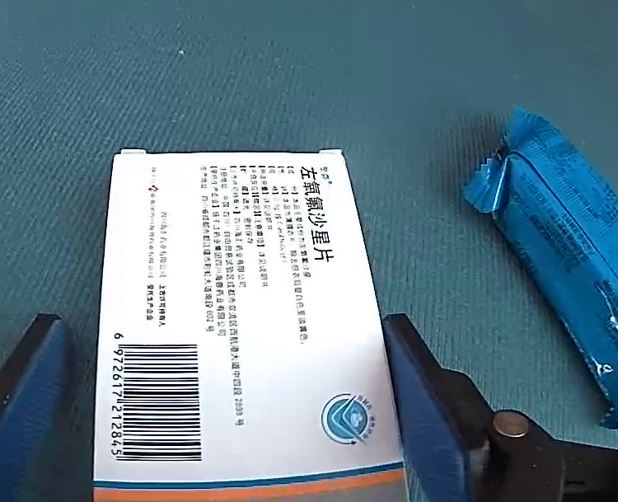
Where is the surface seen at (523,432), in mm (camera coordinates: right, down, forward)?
(39, 33, 82)

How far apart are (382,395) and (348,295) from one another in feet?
0.081

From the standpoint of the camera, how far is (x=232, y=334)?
10.7 centimetres

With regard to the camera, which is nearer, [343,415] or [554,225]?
[343,415]

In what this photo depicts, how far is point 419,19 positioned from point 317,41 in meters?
0.060

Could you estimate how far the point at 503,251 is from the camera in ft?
0.521

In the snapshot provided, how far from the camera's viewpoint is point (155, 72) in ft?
0.558

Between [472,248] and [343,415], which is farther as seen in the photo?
[472,248]

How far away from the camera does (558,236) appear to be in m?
0.141

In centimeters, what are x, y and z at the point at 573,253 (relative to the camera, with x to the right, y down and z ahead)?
(8.0, 0.3, 13.8)

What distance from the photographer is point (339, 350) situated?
0.111 meters

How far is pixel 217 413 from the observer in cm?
10.1

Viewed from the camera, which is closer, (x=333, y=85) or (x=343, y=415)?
(x=343, y=415)

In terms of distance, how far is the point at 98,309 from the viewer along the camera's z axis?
12.3cm

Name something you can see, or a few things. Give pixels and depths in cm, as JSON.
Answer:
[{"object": "teal table mat", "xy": [58, 103], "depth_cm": 15.4}, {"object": "blue foil packet", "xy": [582, 260], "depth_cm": 13.6}, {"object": "white medicine box", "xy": [240, 350], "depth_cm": 10.6}]

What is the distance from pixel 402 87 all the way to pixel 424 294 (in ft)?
0.289

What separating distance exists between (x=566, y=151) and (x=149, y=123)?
0.145 m

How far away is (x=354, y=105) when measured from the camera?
0.179 meters
